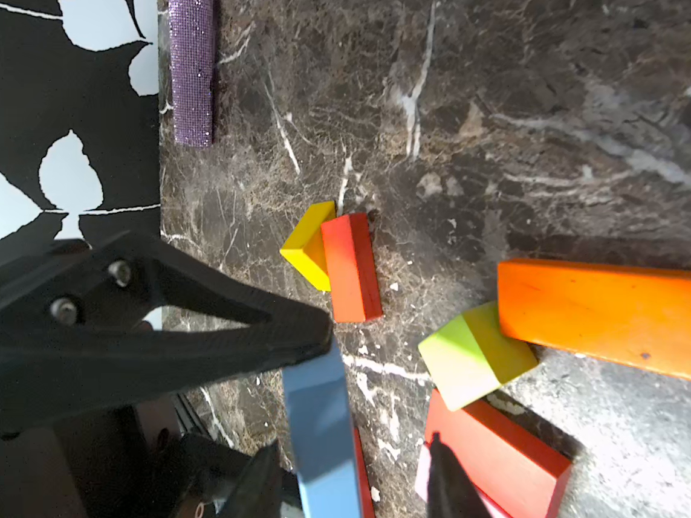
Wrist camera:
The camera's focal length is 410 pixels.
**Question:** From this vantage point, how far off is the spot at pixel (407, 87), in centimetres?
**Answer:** 21.0 cm.

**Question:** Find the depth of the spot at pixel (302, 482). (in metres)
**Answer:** About 0.104 m from the camera.

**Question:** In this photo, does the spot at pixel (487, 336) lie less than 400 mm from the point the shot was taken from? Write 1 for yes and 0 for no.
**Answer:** 1

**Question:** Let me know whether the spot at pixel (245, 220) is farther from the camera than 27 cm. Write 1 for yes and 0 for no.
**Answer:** 1

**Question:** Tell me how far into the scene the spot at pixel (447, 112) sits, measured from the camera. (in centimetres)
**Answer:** Its depth is about 19.4 cm.

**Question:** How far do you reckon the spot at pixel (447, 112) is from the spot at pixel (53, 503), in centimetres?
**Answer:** That's roughly 19.6 cm.

